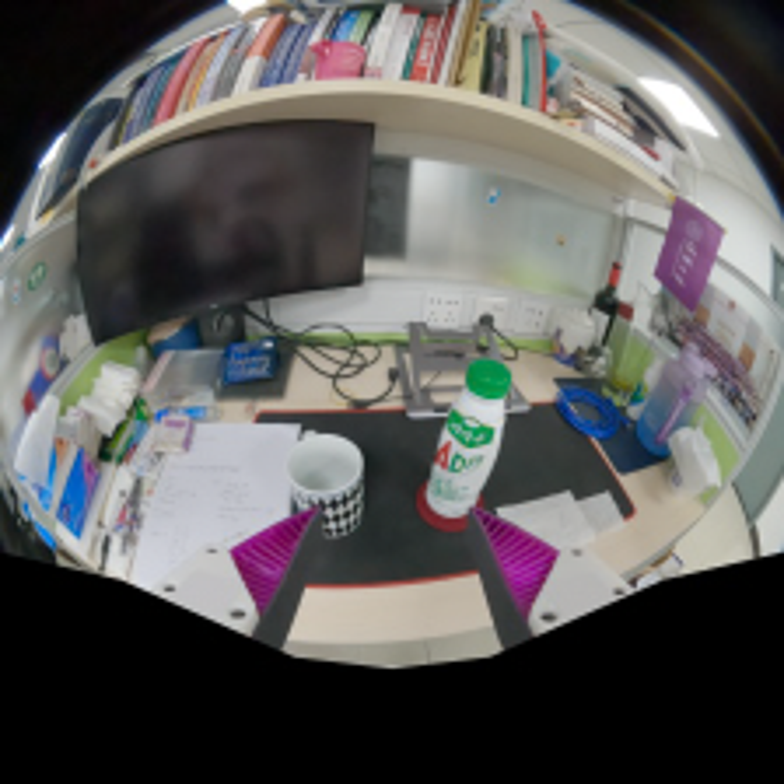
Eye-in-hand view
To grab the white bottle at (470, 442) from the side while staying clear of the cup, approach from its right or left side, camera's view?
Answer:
Right
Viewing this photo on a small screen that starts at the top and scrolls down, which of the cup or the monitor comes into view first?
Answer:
The monitor
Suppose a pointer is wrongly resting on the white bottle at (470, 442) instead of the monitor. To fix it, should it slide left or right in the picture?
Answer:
Left
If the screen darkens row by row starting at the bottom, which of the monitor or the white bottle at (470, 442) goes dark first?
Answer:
The white bottle
